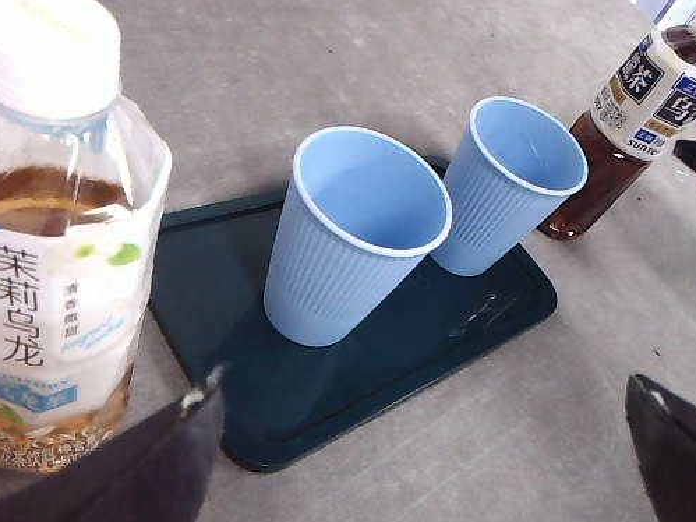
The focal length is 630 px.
Q: Need to align with the pale bottle at x=46, y=230: what's my horizontal and vertical correction? Report lengths in metres.
A: left 0.098 / up 0.017
Q: State the distance between the gripper fingertips and the dark bottle at x=639, y=120. Report lengths in metres. Just the number.
A: 0.376
Q: Are the gripper fingertips closer than 0.63 metres to the tray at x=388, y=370? (yes/no)
A: yes
Q: how far ahead of the gripper tips is the pale bottle at x=46, y=230 along its axis
Report lengths in metres. Just the number.
A: 0.049
